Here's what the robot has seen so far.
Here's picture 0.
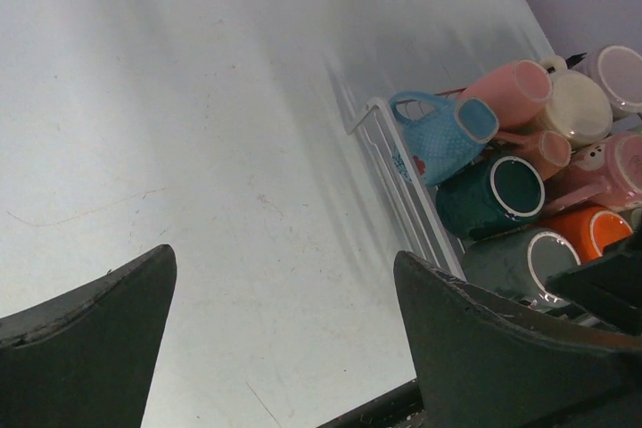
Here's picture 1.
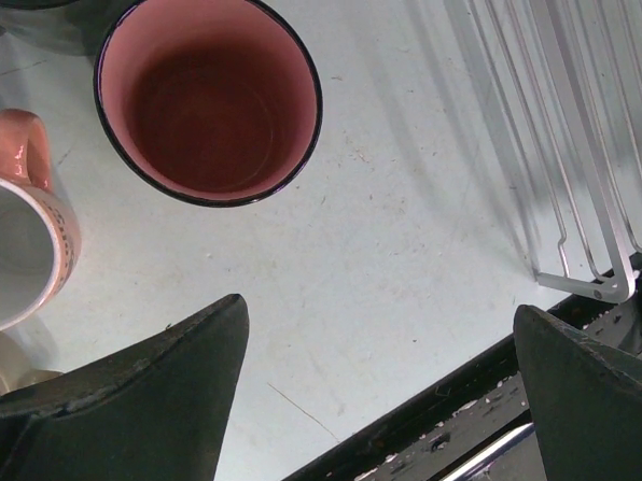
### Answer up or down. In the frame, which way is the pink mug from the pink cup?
Down.

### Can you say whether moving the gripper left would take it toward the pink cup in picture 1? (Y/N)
Y.

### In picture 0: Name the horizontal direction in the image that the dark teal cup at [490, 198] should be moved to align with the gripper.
Left.

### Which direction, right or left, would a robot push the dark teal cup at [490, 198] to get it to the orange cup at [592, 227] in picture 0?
Right.

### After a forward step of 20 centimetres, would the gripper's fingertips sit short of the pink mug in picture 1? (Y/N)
N.

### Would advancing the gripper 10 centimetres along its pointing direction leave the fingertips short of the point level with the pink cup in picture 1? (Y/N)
Y.

